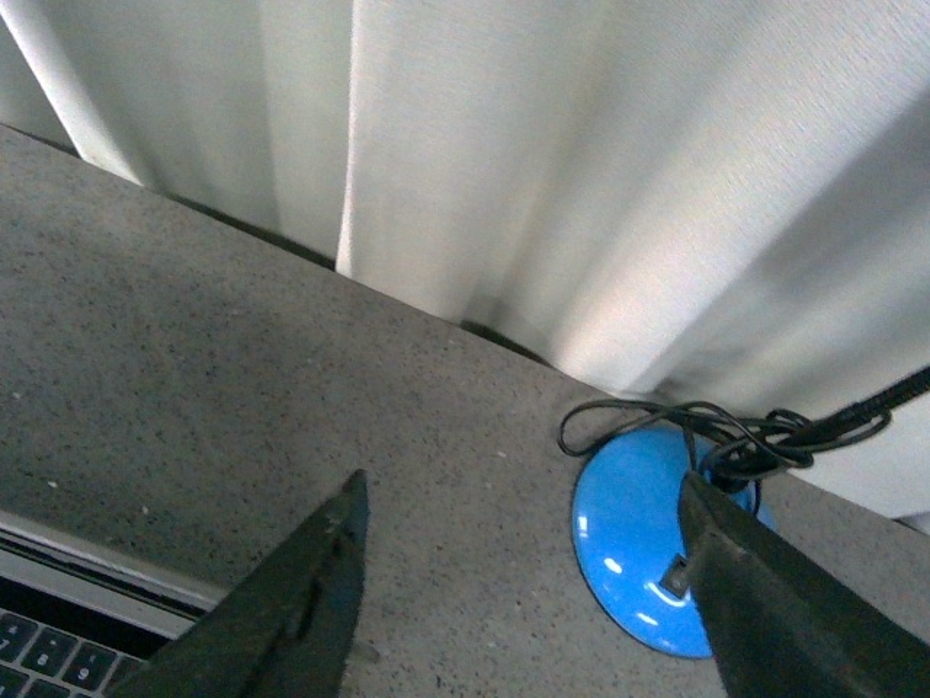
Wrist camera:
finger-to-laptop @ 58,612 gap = 274 millimetres
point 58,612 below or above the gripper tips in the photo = below
